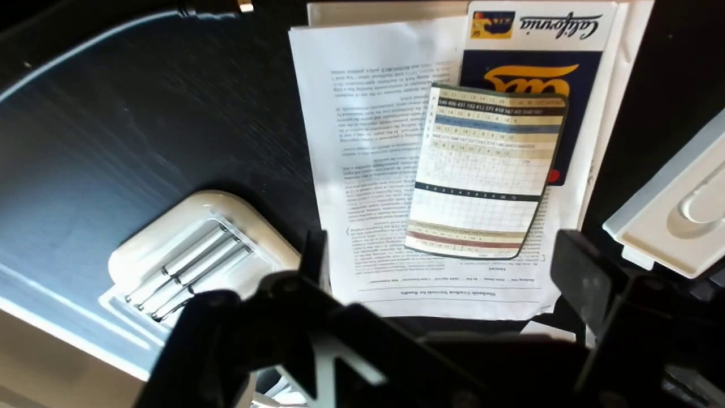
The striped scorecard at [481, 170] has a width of 9.9 cm.
